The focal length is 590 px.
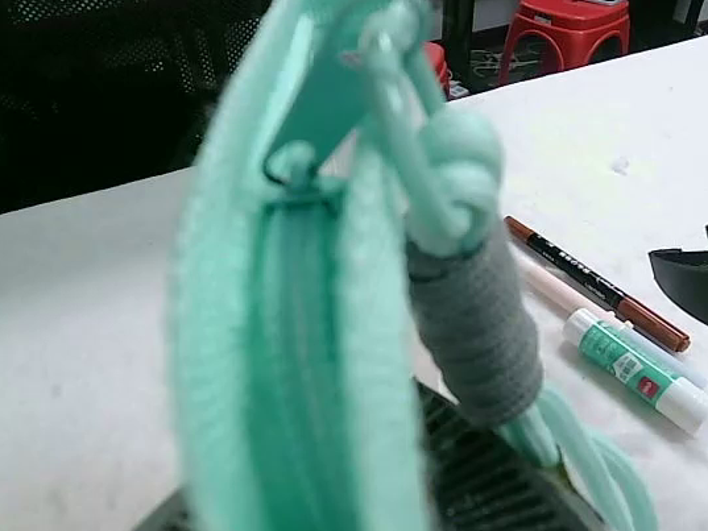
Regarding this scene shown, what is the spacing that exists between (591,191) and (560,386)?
194 mm

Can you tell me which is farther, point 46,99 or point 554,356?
point 46,99

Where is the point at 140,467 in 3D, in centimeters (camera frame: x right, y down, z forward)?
(-11.6, 11.0, 32.7)

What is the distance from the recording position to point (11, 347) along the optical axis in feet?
1.334

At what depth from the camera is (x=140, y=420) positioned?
1.148ft

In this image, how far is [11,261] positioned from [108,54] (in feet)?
0.938

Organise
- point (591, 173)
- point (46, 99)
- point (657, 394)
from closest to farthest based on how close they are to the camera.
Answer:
point (657, 394) → point (591, 173) → point (46, 99)

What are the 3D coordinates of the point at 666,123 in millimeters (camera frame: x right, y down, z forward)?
(278, -127, 526)

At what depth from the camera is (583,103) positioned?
1.870 ft

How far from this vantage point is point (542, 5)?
1.926m

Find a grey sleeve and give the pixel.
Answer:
(476,323)

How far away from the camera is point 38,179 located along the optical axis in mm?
714

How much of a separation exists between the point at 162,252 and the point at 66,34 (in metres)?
0.320

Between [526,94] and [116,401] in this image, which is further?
[526,94]

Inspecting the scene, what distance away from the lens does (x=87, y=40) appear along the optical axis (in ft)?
2.111

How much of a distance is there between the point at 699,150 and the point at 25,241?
1.817ft

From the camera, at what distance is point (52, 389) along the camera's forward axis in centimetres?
37.5

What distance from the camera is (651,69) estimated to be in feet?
1.983
